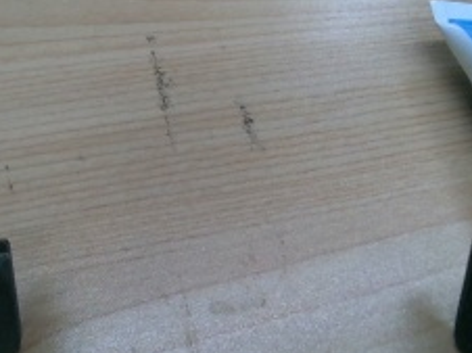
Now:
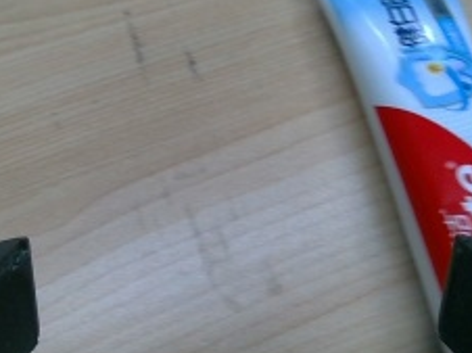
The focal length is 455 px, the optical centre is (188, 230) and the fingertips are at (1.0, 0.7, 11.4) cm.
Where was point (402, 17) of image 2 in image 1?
out of view
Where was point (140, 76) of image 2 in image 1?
[162, 129]
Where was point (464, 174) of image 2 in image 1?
out of view
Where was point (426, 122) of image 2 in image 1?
out of view
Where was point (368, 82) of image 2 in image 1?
out of view
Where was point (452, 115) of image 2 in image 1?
out of view
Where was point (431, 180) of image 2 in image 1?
out of view
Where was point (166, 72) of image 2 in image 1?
[204, 128]
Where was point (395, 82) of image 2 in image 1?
out of view
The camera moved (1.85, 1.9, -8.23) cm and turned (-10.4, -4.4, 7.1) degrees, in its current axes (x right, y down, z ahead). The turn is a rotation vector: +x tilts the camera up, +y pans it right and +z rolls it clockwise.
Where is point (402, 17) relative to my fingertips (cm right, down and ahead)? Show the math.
Same point in image 1: out of view, so can't triangulate
Estimated depth ≈ 16.6 cm
Right of the camera = (x − centre x) × depth ÷ focal length = (402 − 188) × 16.6 ÷ 455 = 7.8 cm
Down from the camera = (y − centre y) × depth ÷ focal length = (17 − 230) × 16.6 ÷ 455 = -7.8 cm
From the fingertips = (right, down, depth) − fingertips = (7.8, -7.8, 16.6) − (1.0, 0.7, 11.4) = (6.8, -8.5, 5.2) cm
Would the fingertips close on that exact spot? no
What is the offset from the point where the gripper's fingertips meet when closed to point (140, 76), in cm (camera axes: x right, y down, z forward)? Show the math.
Same point in image 1: (162, 129)
Lens distortion: small
Corrected for the turn = (162, 129) rotated by (10.4, 4.4, -7.1) degrees = (178, 40)
Parallax in x = 178 − 140 = 38 px
Pixels from centre = 178 − 188 = -10 px
Depth = (focal length × move right − pixels from centre × move ahead) ÷ parallax = (455 × 1.85 − (-10) × (-8.23)) ÷ 38 = (841.75 − 82.3) ÷ 38 = 759.45 ÷ 38 = 20.0 cm
Right of the camera = (x − centre x) × depth ÷ focal length = (140 − 188) × 20.0 ÷ 455 = -2.1 cm
Down from the camera = (y − centre y) × depth ÷ focal length = (76 − 230) × 20.0 ÷ 455 = -6.8 cm
From the fingertips = (right, down, depth) − fingertips = (-2.1, -6.8, 20.0) − (1.0, 0.7, 11.4) = (-3.1, -7.5, 8.6) cm
Would the fingertips close on that exact spot? no
